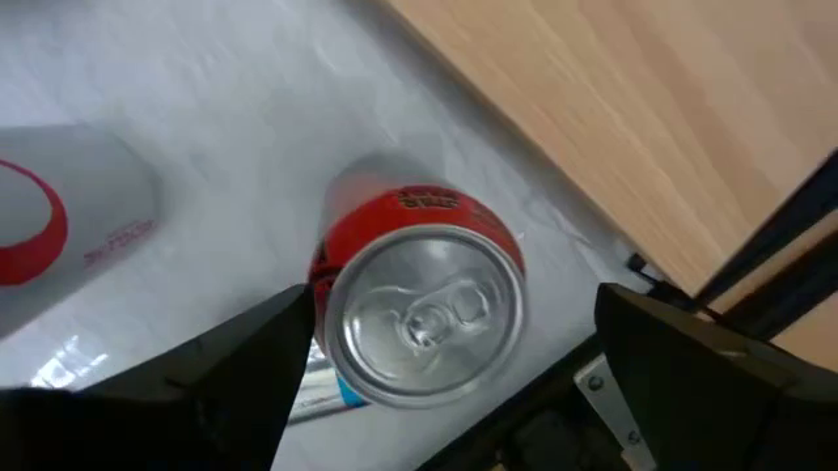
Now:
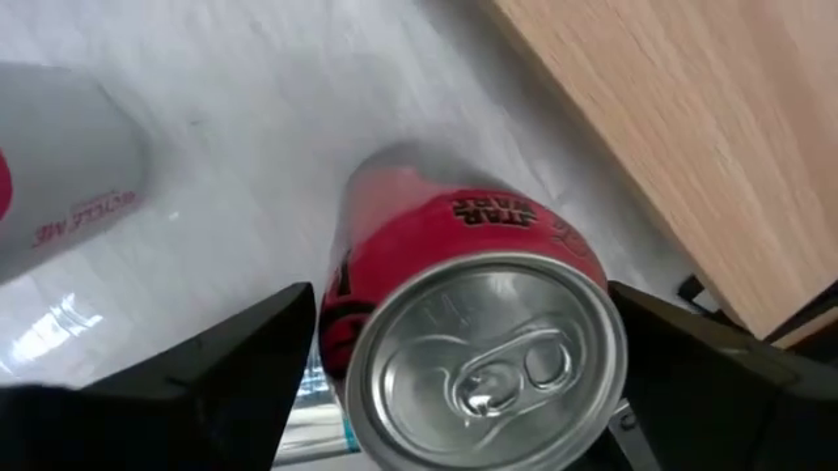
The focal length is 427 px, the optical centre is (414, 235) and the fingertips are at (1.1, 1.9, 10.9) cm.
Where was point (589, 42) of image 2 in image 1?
[509, 65]
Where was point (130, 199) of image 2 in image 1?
[148, 227]
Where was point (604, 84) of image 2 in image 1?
[529, 100]
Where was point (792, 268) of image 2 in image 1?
[708, 232]
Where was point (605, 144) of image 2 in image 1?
[537, 147]
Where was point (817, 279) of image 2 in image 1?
[730, 239]
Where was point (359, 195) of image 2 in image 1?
[334, 198]
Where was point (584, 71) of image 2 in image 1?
[511, 90]
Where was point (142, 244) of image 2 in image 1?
[158, 265]
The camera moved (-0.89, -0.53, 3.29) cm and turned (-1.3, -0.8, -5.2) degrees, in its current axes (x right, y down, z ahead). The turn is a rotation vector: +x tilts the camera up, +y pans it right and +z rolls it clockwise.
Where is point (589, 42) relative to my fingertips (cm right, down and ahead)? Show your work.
Match in image 1: (509, 65)
Lens distortion: small
With the camera's turn undone = (509, 65) rotated by (1.3, 0.8, 5.2) degrees = (532, 63)
Shift in x = 532 - 589 = -57 px
Pixels from centre = 532 - 414 = 118 px
Depth = (focal length * move right - pixels from centre * move ahead) / shift = (427 * (-0.89) - 118 * 3.29) / (-57) = (-380.03 - 388.22) / (-57) = -768.25 / (-57) = 13.5 cm
Right of the camera = (x - centre x) * depth / focal length = (589 - 414) * 13.5 / 427 = 5.5 cm
Down from the camera = (y - centre y) * depth / focal length = (42 - 235) * 13.5 / 427 = -6.1 cm
From the fingertips = (right, down, depth) - fingertips = (5.5, -6.1, 13.5) - (1.1, 1.9, 10.9) = (4.4, -8.0, 2.6) cm
Between the fingers? no
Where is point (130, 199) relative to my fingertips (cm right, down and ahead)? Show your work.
Match in image 1: (148, 227)
Lens distortion: small
With the camera's turn undone = (148, 227) rotated by (1.3, 0.8, 5.2) degrees = (158, 194)
Shift in x = 158 - 130 = 28 px
Pixels from centre = 158 - 414 = -256 px
Depth = (focal length * move right - pixels from centre * move ahead) / shift = (427 * (-0.89) - (-256) * 3.29) / 28 = (-380.03 - (-842.24)) / 28 = 462.21 / 28 = 16.5 cm
Right of the camera = (x - centre x) * depth / focal length = (130 - 414) * 16.5 / 427 = -11.0 cm
Down from the camera = (y - centre y) * depth / focal length = (199 - 235) * 16.5 / 427 = -1.4 cm
From the fingertips = (right, down, depth) - fingertips = (-11.0, -1.4, 16.5) - (1.1, 1.9, 10.9) = (-12.1, -3.3, 5.6) cm
Between the fingers? no
